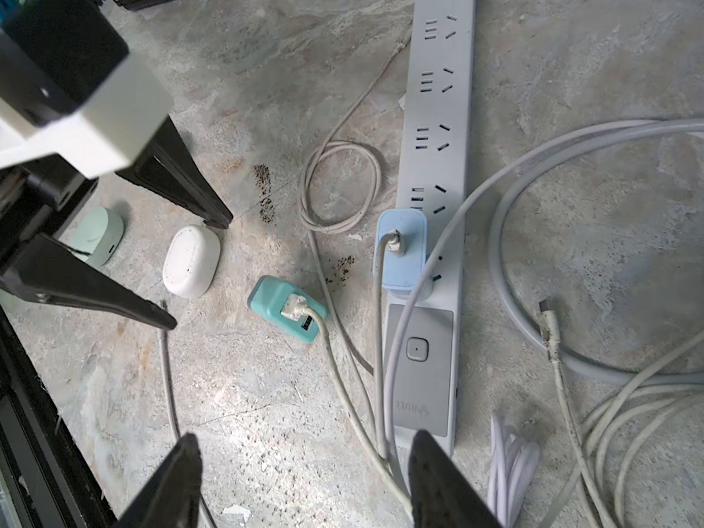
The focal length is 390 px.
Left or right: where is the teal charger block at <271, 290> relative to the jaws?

Going by the photo, left.

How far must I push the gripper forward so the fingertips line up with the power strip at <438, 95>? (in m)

0.231 m more.

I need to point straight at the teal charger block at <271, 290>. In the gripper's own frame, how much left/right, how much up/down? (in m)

You'd move 0.019 m left and 0.077 m down.

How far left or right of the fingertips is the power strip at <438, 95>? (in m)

From here, 0.100 m right.

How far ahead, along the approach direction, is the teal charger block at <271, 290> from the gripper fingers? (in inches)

Roughly 6.9 in ahead of the tips.

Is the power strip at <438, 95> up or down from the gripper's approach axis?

Go up.

